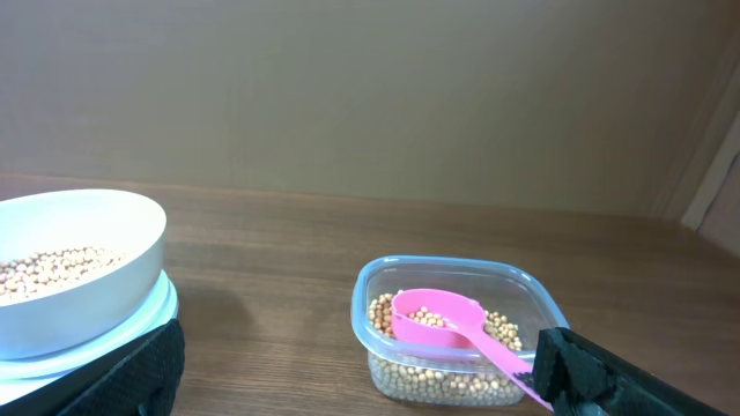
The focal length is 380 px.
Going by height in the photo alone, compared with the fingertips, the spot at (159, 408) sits lower.
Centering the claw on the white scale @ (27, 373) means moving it 21.5cm left and 12.3cm down.
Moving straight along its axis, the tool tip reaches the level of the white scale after 9.7cm.
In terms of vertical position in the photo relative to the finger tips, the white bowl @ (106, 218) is further up.
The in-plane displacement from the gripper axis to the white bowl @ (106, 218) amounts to 24.9cm left and 8.6cm down.
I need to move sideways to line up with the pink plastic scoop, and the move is 6.5cm right.
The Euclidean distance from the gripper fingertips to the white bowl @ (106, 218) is 36.0cm.
